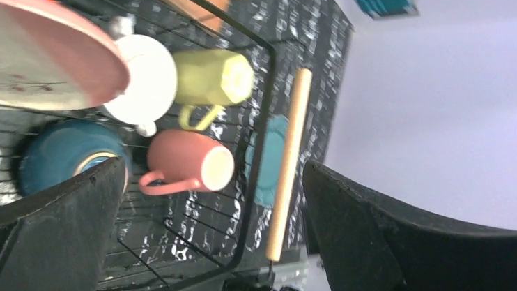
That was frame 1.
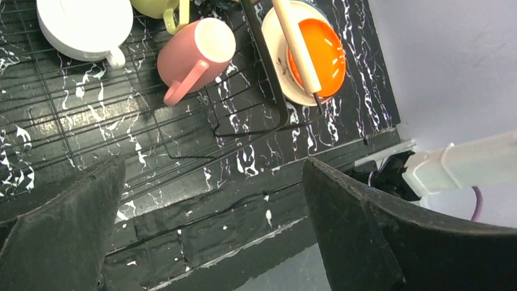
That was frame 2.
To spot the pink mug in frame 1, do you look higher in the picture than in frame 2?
No
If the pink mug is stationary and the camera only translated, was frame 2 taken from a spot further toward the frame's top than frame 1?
No
